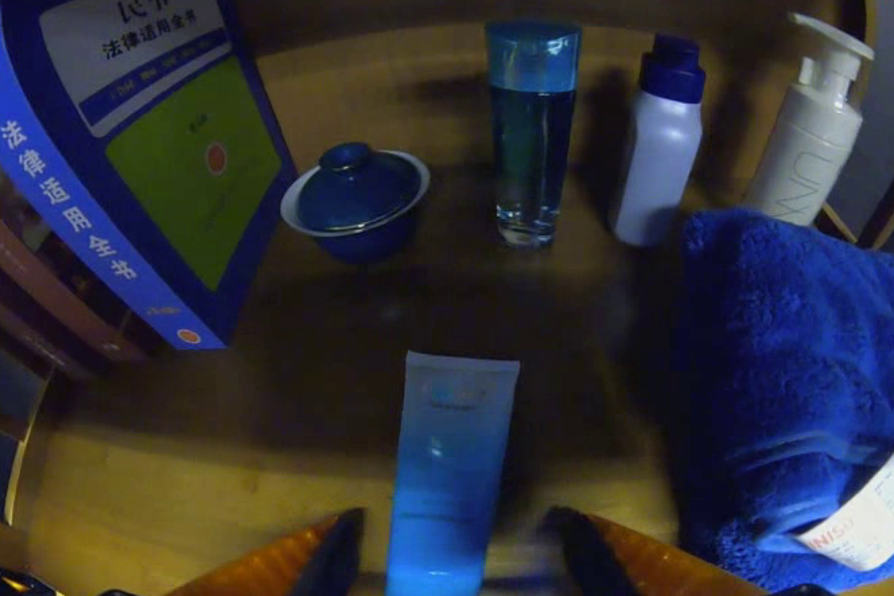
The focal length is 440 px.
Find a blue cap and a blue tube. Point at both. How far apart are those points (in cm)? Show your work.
Blue cap: at (535, 47), depth ≈ 11.4 cm
Blue tube: at (450, 498), depth ≈ 13.3 cm
Offset across the image ≈ 17.6 cm
Depth offset = 13.3 - 11.4 = 1.9 cm
Total distance = √(offset across the image² + depth offset²) = √(17.6² + 1.9²) = 17.7 cm
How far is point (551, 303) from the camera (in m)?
0.202
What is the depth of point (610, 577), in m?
0.098
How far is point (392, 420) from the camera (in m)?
0.177
